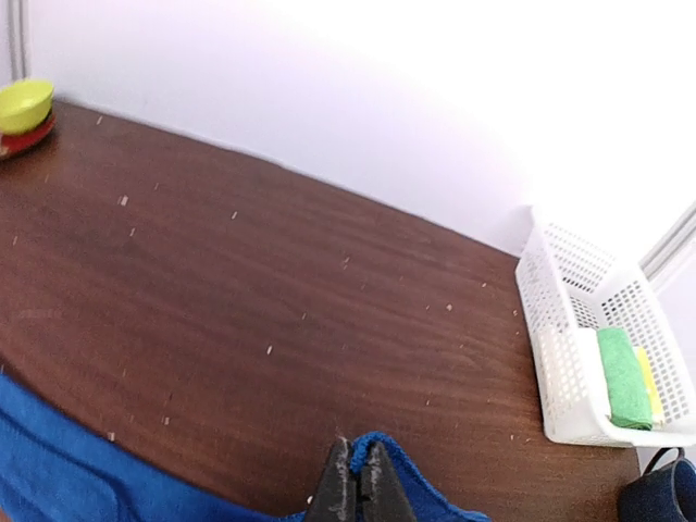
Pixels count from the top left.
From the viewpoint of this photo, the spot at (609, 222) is 49.5 cm away.
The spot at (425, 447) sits 30.3 cm from the camera.
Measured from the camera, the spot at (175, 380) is 27.1 cm away.
